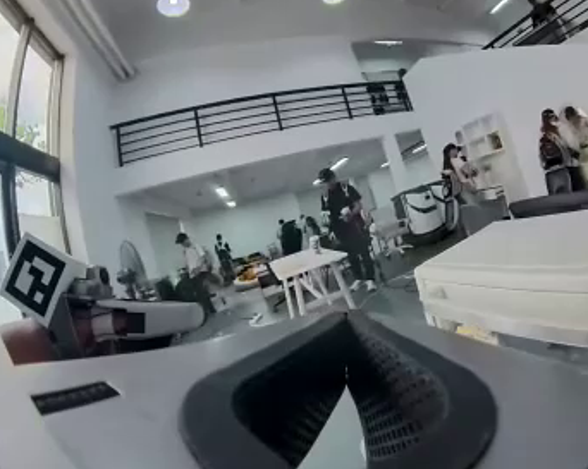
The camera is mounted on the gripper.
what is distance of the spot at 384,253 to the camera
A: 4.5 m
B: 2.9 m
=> A
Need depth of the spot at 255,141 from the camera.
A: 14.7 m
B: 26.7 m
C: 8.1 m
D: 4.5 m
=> D
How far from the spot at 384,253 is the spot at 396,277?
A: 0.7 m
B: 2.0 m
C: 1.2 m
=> C
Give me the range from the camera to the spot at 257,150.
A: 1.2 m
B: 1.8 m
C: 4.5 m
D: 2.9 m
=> C
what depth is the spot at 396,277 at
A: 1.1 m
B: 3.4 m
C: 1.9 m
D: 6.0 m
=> B
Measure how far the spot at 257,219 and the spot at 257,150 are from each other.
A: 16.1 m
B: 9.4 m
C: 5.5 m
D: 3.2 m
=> D
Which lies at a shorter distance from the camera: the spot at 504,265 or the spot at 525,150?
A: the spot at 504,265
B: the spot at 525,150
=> A
